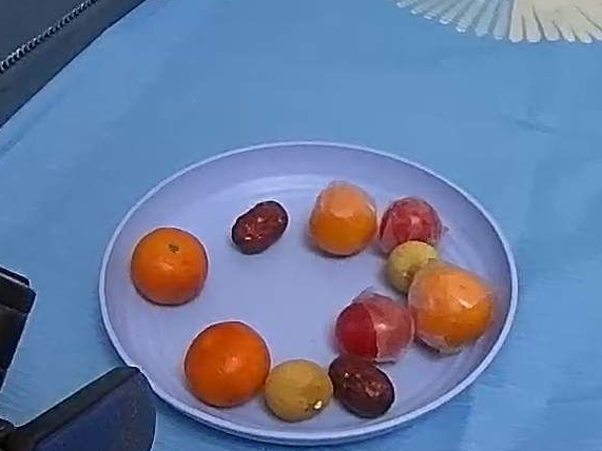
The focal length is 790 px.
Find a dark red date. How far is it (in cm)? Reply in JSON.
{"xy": [362, 383], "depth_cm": 32.1}
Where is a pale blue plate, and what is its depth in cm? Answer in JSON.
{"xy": [291, 293], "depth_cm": 38.1}
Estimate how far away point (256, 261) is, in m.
0.396
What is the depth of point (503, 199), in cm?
45.9
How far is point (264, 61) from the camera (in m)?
0.561
